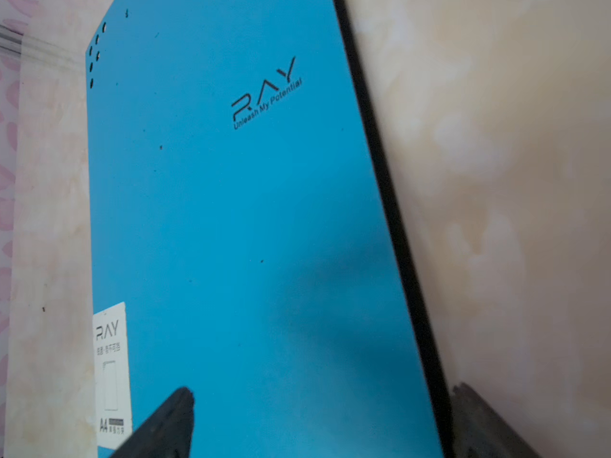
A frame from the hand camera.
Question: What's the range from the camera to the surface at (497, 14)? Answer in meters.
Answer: 0.094 meters

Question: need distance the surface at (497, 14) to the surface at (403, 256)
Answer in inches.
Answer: 3.0 inches

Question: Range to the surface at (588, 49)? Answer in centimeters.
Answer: 7.9 centimeters

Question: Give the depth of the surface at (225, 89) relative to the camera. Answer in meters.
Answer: 0.157 meters

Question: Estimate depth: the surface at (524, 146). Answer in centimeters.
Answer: 8.8 centimeters

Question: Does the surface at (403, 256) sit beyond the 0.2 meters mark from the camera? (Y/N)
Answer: N

